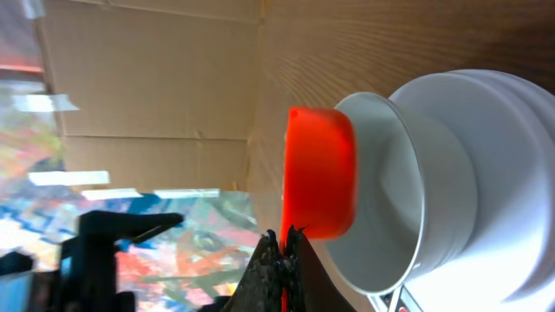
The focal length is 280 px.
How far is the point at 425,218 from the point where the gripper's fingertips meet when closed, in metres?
0.069

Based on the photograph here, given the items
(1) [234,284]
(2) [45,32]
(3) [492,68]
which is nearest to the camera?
(3) [492,68]

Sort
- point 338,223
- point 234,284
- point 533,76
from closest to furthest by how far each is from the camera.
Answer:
point 338,223 < point 533,76 < point 234,284

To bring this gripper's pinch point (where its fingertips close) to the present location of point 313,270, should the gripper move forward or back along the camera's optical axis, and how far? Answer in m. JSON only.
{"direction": "back", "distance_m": 0.028}

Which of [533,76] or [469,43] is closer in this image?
[533,76]

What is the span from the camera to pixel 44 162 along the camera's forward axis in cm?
87.7

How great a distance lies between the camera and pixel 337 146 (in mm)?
114

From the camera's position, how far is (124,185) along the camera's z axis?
37.87 inches

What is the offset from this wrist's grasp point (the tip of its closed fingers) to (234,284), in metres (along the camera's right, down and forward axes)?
(-0.181, 0.550, 1.166)

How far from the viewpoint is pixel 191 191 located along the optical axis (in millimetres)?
1027

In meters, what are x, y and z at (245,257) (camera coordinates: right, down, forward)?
(-0.125, 0.444, 1.209)

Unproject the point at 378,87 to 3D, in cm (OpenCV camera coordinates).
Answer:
(10.6, -6.9, 28.7)

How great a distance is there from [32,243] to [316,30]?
3.878ft

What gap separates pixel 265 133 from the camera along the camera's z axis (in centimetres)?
78.2

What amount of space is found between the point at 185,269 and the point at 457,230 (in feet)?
3.998

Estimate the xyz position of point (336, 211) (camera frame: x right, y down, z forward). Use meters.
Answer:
(0.025, 0.022, 0.112)

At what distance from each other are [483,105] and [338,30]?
10.77 inches

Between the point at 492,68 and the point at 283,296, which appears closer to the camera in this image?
the point at 283,296

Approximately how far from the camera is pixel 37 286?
18.7cm

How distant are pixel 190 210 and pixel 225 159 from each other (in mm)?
246

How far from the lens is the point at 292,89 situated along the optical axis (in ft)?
1.826

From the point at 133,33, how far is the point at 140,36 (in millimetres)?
19

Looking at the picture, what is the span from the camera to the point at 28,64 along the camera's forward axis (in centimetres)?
76.4

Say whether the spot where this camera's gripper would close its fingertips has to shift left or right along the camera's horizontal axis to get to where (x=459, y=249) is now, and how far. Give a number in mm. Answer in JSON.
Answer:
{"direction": "right", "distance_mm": 95}

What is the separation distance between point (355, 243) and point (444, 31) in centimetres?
17.3

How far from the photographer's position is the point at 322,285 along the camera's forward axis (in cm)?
6.1

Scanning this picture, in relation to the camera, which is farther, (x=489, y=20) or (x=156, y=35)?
(x=156, y=35)
